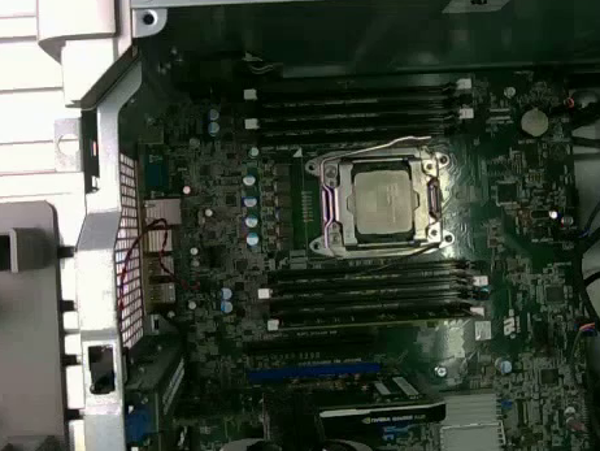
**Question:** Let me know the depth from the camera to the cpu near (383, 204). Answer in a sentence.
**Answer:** The z-distance from the camera to the cpu near (383, 204) is 36.2 cm.

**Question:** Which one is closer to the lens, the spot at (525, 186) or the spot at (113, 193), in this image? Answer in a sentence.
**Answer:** Looking at the spot at (525, 186) and the spot at (113, 193), the camera sits closer to the spot at (113, 193).

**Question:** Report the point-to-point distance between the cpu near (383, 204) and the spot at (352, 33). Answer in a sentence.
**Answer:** The cpu near (383, 204) and the spot at (352, 33) are 13.4 cm apart.

